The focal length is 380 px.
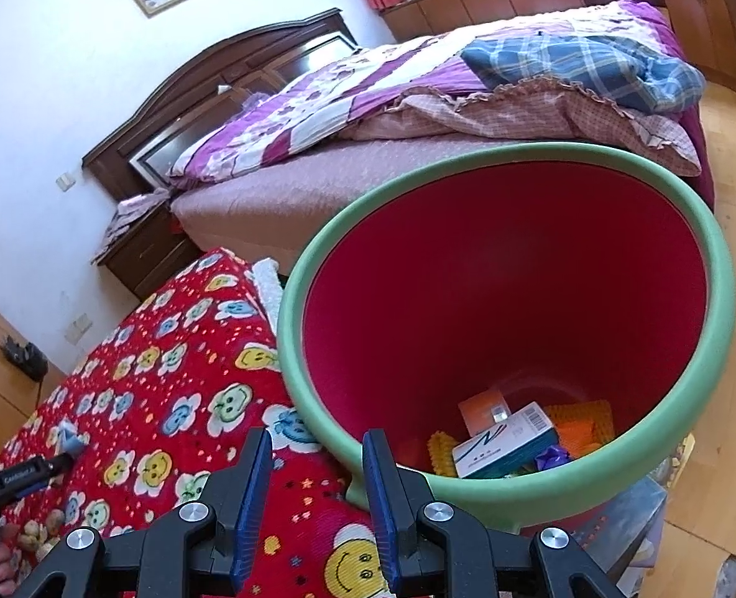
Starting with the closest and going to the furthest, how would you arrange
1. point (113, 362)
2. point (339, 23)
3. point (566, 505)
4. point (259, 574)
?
1. point (566, 505)
2. point (259, 574)
3. point (113, 362)
4. point (339, 23)

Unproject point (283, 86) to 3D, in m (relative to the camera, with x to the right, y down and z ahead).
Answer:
(-0.488, -1.370, 2.140)

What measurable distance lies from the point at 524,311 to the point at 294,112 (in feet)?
5.285

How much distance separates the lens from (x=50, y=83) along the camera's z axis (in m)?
1.306

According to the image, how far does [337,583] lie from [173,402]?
194 millimetres

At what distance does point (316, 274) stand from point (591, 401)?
0.291 metres

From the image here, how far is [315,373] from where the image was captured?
0.194 meters

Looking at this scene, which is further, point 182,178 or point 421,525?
point 182,178

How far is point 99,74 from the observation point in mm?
1487

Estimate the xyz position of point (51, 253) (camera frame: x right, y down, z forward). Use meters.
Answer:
(-1.658, -0.299, 1.525)

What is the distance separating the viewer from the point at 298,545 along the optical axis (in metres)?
0.130

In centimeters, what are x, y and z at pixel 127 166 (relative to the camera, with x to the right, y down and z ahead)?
(-127.3, -76.8, 171.3)

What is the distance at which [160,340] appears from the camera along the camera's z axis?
345 mm

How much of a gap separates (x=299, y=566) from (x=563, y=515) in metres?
0.102

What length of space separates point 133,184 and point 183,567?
221.5cm

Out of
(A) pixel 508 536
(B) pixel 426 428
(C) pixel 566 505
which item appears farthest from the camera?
(B) pixel 426 428

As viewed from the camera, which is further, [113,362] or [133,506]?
[113,362]

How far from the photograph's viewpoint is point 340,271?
0.844 feet

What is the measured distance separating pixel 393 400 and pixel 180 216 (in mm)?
1637

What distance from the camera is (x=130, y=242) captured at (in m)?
1.556

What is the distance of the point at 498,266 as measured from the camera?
0.305 meters

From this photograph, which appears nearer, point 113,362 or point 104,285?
point 113,362

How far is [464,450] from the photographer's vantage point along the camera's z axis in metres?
0.309
